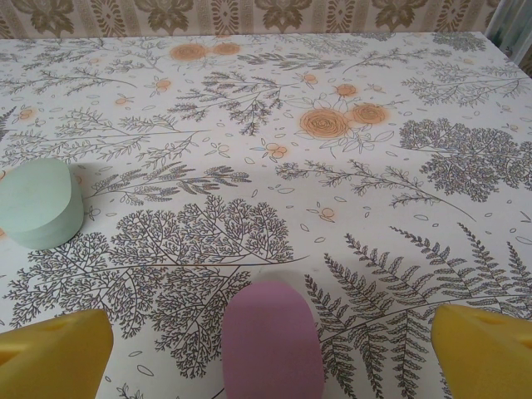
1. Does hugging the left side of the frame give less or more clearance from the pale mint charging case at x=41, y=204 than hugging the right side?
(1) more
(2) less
2
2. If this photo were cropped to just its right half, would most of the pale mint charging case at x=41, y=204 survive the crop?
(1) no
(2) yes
1
